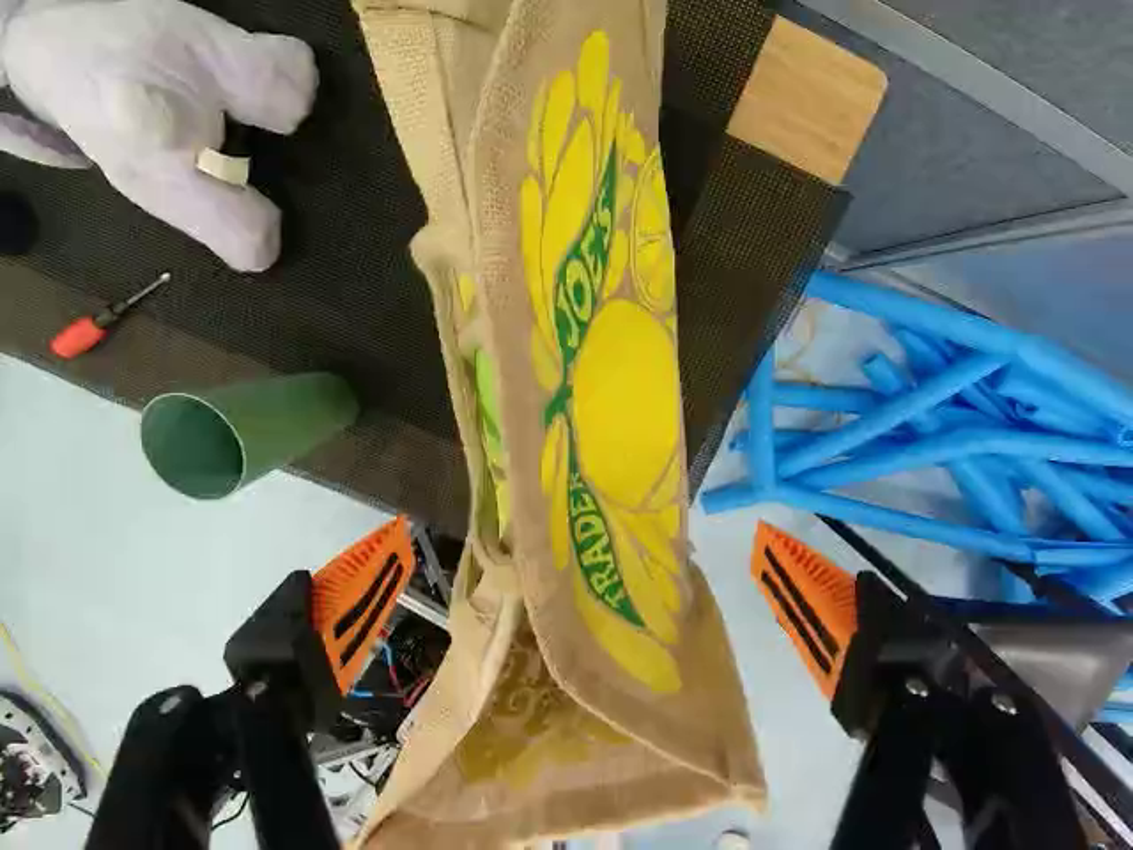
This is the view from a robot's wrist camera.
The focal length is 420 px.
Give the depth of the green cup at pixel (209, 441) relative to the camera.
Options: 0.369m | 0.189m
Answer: 0.369m
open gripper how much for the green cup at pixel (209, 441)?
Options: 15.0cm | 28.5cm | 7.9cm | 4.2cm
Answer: 7.9cm
